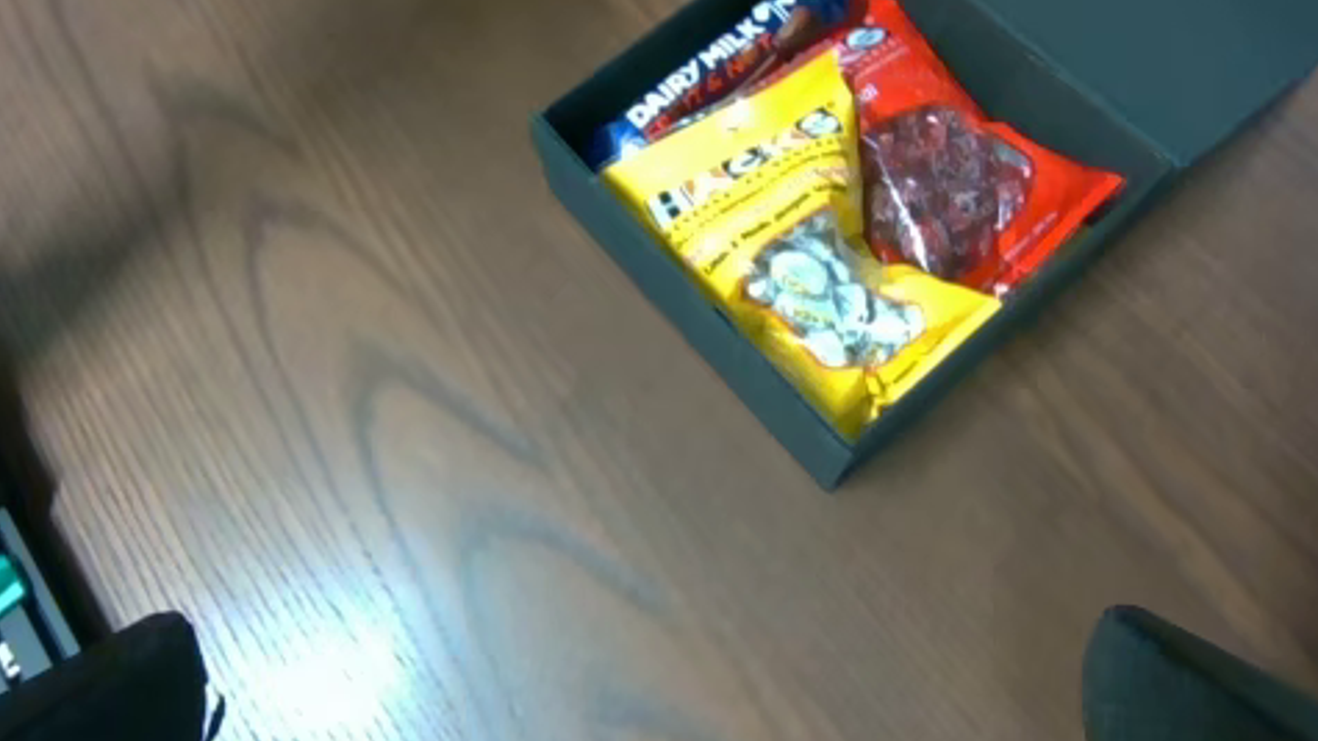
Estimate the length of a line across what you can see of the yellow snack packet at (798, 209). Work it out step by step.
Actual span ≈ 13.9 cm
Endpoints: (716, 112), (930, 364)
Span in pixels = √((930 - 716)² + (364 - 112)²) = 331 px
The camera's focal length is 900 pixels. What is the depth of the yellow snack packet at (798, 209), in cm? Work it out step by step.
Distance = focal length × actual span / span in pixels = 900 × 13.9 / 331 = 37.8 cm
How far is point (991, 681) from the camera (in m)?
0.375
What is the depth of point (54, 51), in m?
0.526
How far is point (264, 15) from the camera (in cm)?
52.2
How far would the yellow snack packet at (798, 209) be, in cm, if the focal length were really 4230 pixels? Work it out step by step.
Distance = focal length × actual span / span in pixels = 4230 × 13.9 / 331 = 177.6 cm
